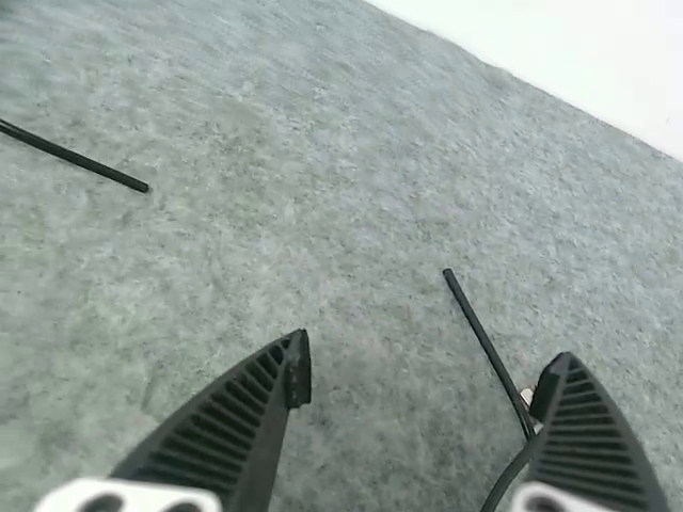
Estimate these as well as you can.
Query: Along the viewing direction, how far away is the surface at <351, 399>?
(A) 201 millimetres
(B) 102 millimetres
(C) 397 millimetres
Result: (A)
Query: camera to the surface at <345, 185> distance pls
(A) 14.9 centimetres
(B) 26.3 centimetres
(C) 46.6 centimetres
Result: (B)
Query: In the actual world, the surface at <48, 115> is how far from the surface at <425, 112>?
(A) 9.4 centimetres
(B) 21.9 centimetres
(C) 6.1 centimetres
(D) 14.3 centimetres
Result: (B)
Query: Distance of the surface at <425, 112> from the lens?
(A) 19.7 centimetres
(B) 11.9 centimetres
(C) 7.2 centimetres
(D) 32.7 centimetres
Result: (D)
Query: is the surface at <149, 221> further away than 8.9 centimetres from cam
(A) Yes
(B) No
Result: (A)
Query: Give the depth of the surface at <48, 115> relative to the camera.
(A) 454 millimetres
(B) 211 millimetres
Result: (B)
